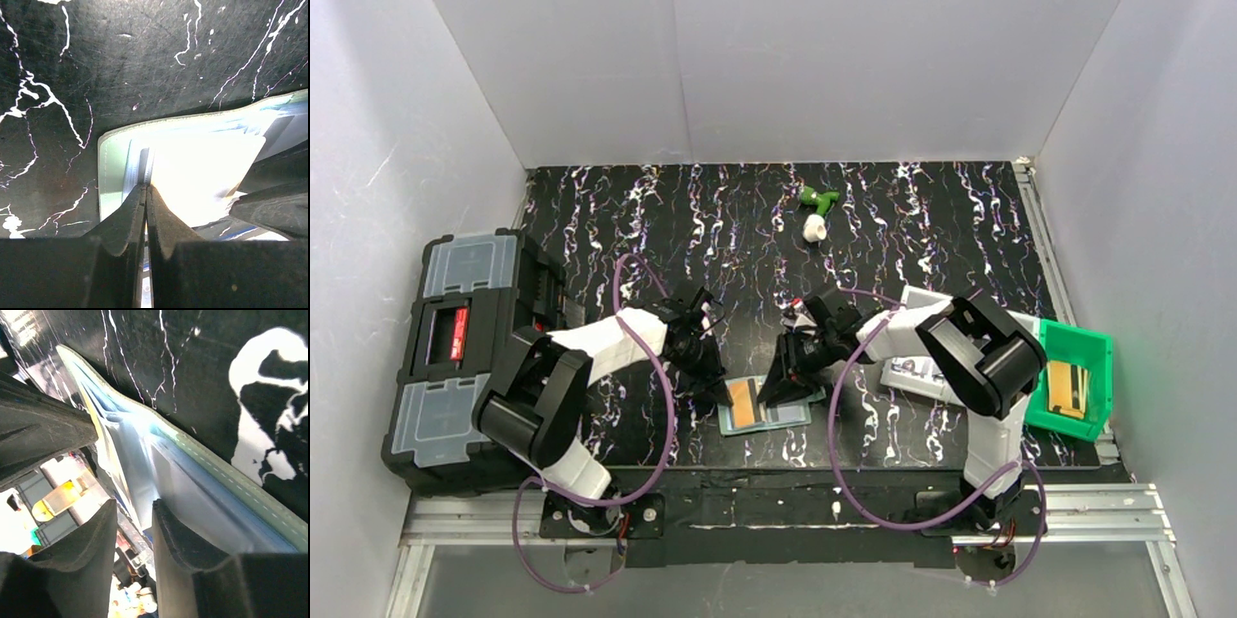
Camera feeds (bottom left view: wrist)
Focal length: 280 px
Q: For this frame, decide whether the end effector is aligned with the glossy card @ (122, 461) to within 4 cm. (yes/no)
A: Yes.
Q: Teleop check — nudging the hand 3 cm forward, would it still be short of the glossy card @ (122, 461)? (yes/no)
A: No.
